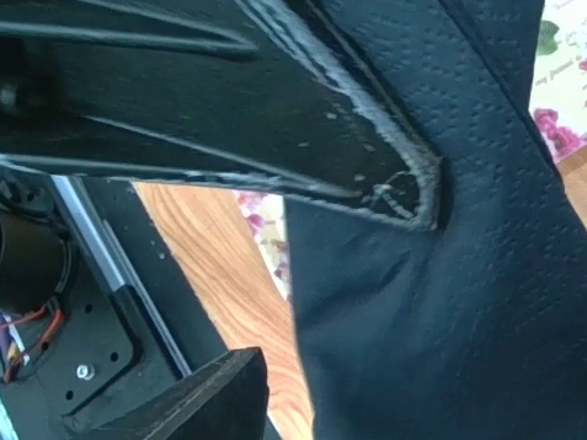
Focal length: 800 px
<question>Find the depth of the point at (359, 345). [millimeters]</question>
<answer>149</answer>
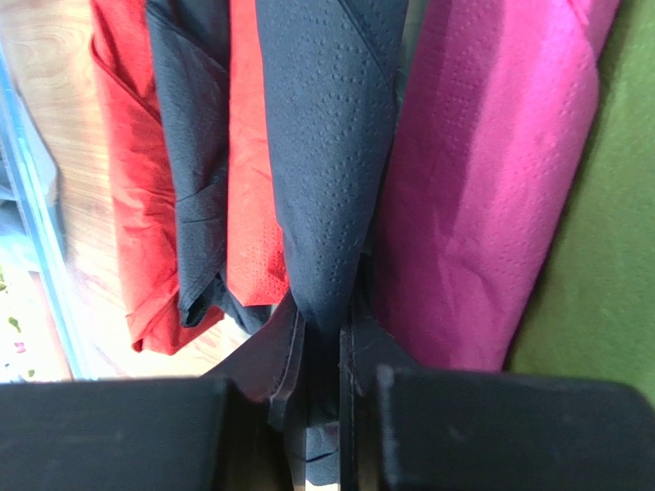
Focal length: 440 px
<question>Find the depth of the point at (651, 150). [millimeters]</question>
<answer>79</answer>
